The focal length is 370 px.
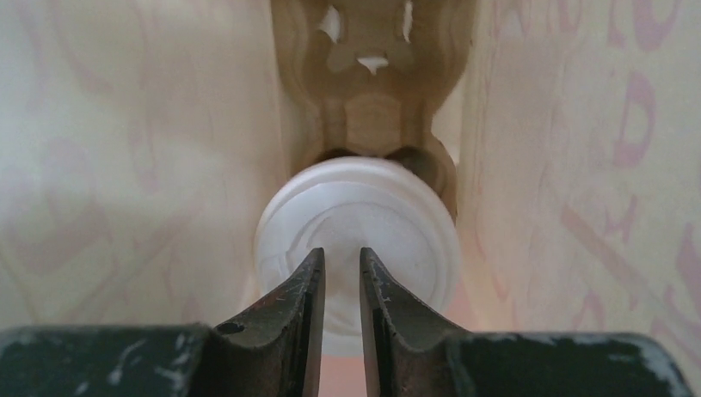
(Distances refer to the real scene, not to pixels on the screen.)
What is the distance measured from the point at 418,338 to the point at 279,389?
2.5cm

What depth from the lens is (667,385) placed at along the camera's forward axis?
30mm

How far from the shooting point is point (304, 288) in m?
0.100

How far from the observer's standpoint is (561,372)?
3.1 centimetres

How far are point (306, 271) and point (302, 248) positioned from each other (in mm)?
45

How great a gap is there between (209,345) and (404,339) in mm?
37

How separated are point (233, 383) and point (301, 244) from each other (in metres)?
0.115

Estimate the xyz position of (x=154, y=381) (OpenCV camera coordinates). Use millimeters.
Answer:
(-16, 15, 30)

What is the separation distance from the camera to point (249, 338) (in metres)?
0.065

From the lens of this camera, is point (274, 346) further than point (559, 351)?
Yes

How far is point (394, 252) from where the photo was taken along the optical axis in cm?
15.3

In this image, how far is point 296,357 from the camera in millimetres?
75

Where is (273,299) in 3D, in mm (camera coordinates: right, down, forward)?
(-19, 25, 93)

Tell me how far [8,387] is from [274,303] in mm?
60

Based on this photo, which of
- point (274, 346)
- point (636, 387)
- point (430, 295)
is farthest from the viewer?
point (430, 295)

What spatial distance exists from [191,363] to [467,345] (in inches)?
1.01

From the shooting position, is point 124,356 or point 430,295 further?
point 430,295

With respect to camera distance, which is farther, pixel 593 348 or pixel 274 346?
pixel 274 346

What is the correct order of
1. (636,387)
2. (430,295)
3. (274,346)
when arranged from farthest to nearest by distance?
1. (430,295)
2. (274,346)
3. (636,387)

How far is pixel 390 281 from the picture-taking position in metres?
0.107

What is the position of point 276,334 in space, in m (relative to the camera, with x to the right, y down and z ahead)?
(-0.013, 0.025, 0.067)

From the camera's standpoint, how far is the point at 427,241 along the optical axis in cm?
15.0

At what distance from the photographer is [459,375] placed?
0.035 metres
